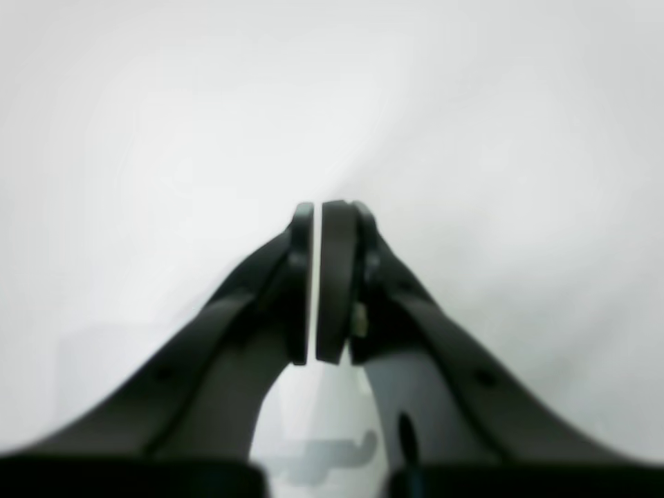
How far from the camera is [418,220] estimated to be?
17.6 centimetres

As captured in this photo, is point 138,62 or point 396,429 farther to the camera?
point 138,62

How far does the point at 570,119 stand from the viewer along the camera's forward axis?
0.184 metres

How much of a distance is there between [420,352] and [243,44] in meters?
0.165

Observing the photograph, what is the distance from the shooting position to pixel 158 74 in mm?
172

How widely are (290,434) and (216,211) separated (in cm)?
10.5

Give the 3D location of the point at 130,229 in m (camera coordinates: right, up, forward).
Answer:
(-0.090, 0.009, 0.168)

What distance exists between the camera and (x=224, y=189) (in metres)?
0.171

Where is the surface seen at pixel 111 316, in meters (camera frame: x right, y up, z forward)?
(-0.097, -0.030, 0.165)

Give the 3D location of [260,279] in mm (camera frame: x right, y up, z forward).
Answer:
(-17, -7, 88)

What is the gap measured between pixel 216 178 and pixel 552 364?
18.0 cm

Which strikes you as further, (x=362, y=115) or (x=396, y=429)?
(x=362, y=115)

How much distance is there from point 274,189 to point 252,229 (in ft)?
0.068

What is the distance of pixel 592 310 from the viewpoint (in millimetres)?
180

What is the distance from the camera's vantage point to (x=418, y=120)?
0.179m

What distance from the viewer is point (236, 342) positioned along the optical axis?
0.075 m

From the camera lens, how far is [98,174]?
0.551ft

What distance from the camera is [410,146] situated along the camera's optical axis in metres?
0.178

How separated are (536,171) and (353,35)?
10.9cm

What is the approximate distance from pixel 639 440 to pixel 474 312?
0.102 m
